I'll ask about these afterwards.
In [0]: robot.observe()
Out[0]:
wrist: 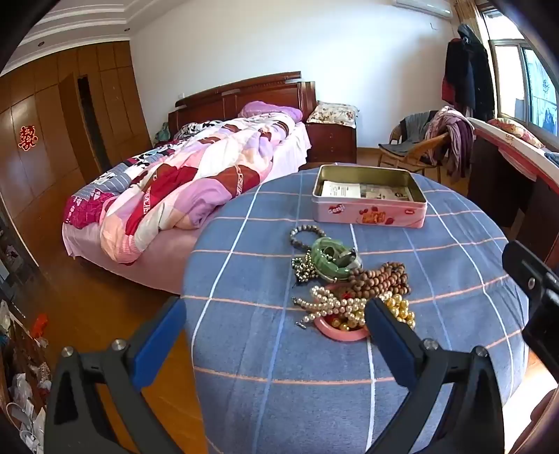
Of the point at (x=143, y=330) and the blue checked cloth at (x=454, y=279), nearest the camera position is the point at (x=143, y=330).
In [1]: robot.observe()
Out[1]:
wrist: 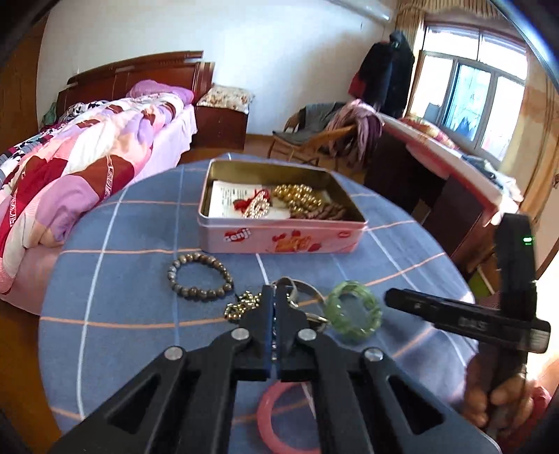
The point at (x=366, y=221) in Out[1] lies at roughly 24.3 centimetres from the camera.
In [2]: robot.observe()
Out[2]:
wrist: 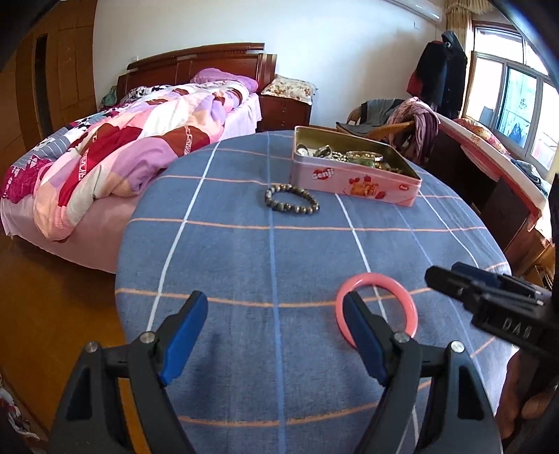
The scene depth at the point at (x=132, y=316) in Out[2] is 12.7 centimetres.
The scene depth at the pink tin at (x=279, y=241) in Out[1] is 23.3 centimetres.
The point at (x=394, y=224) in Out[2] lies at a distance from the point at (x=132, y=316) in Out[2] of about 29.6 centimetres.
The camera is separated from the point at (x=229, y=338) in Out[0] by 20.1 centimetres.
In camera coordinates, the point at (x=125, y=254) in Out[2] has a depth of 16.7 centimetres.
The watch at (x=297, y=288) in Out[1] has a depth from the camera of 21.3 centimetres.
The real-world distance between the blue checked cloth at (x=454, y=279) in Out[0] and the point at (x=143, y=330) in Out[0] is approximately 32.3 centimetres.
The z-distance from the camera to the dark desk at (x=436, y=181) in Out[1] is 129.4 centimetres.
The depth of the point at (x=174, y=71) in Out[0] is 215.8 centimetres.
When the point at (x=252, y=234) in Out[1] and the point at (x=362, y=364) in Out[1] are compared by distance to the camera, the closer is the point at (x=362, y=364) in Out[1].
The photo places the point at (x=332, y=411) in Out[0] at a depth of 12.7 centimetres.
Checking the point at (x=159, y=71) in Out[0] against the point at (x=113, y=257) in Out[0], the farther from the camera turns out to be the point at (x=159, y=71) in Out[0].
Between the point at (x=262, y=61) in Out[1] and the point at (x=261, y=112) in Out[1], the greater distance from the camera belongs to the point at (x=261, y=112) in Out[1].
